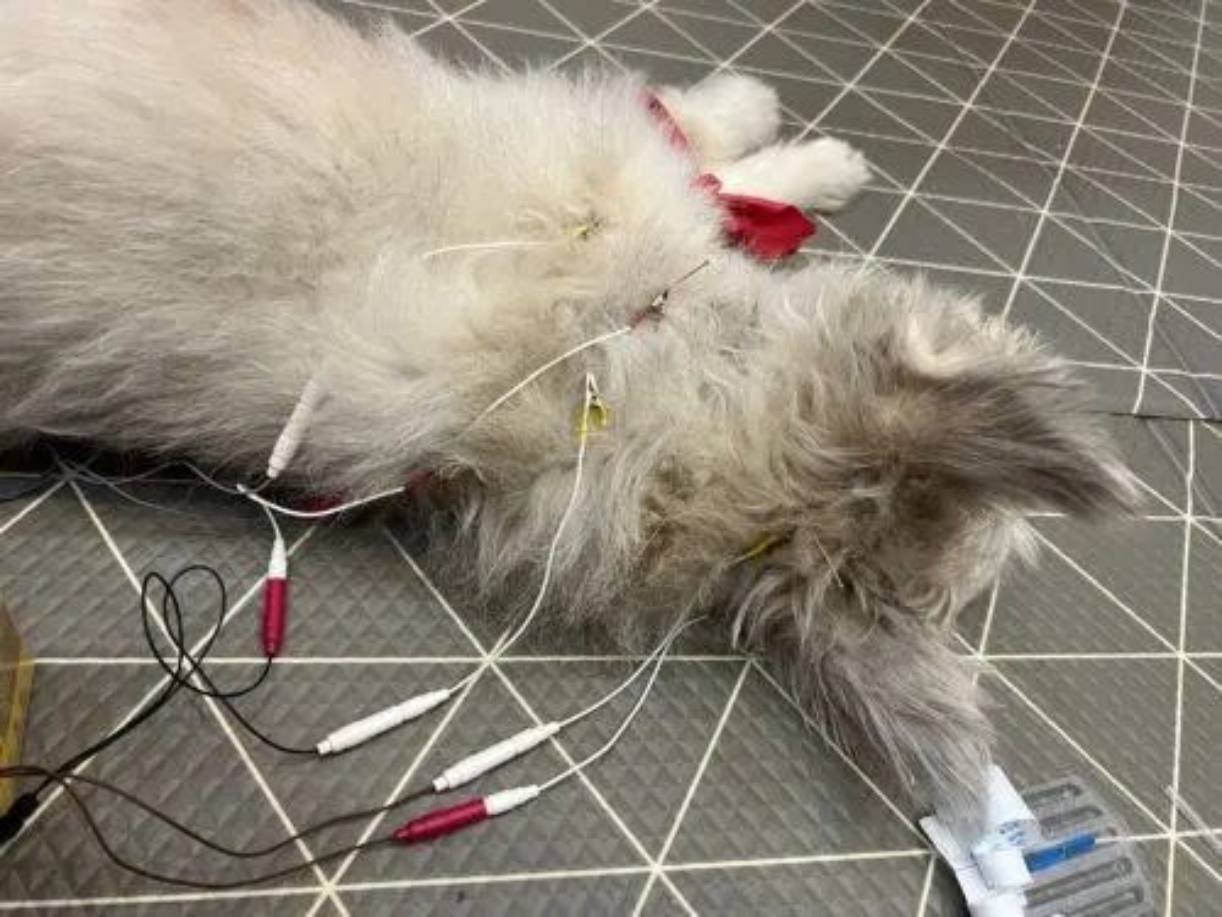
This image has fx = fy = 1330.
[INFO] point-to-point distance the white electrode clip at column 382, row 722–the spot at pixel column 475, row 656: 4.0 cm
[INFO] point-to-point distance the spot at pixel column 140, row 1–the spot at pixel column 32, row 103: 6.0 cm
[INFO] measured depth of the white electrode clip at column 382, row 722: 40.4 cm
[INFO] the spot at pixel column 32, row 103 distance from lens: 38.7 cm
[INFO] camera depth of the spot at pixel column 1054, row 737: 45.7 cm
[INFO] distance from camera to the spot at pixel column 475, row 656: 43.0 cm
